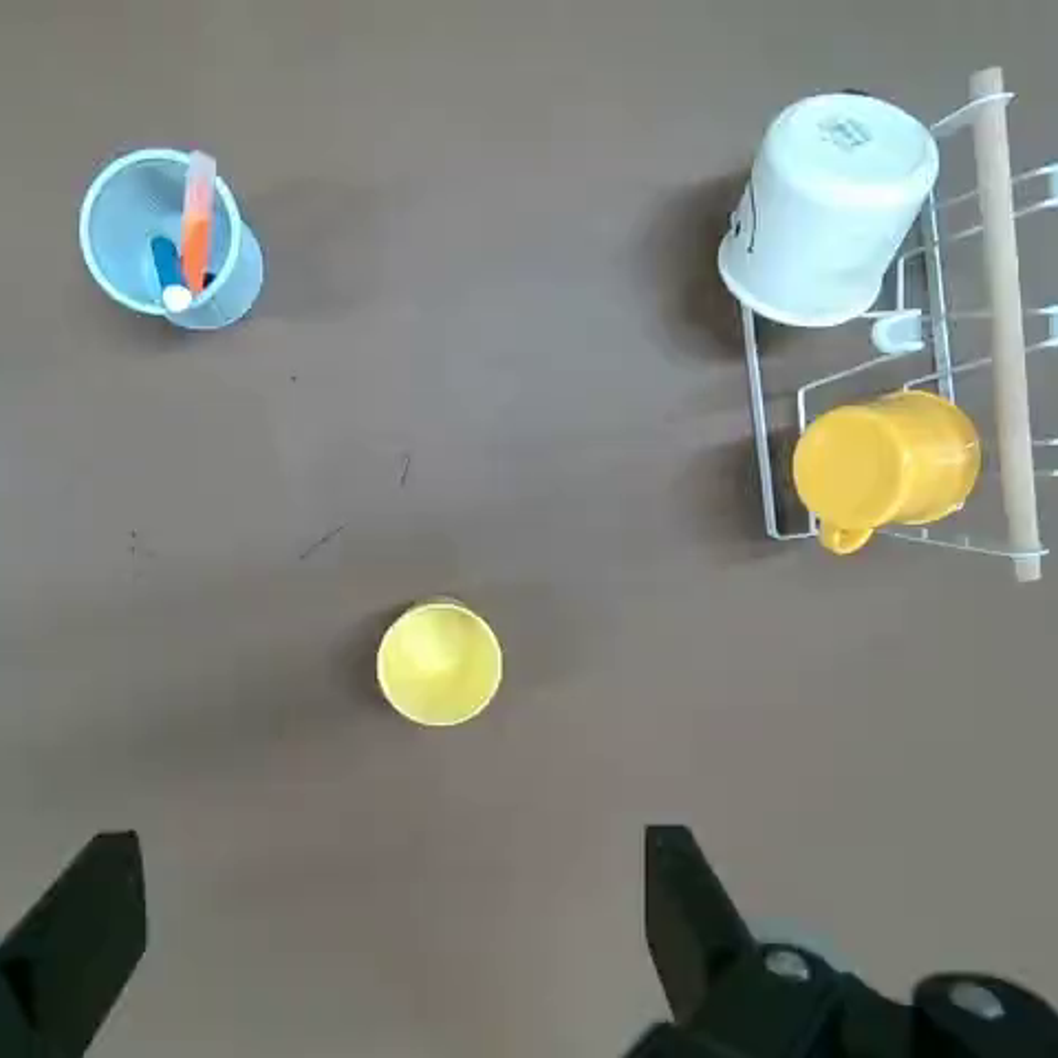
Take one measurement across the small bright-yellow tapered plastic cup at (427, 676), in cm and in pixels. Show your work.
Actual span ≈ 7.8 cm
Edges: (396, 708), (483, 620)
Span in pixels = √((483 - 396)² + (708 - 620)²) = 124 px
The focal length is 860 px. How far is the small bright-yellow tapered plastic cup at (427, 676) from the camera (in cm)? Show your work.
Distance = focal length × actual span / span in pixels = 860 × 7.8 / 124 = 54.1 cm
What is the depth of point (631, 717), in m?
0.606
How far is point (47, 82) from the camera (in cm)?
55.3
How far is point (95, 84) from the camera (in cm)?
55.3
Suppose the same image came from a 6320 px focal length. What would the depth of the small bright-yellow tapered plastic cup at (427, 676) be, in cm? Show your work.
Distance = focal length × actual span / span in pixels = 6320 × 7.8 / 124 = 397.5 cm
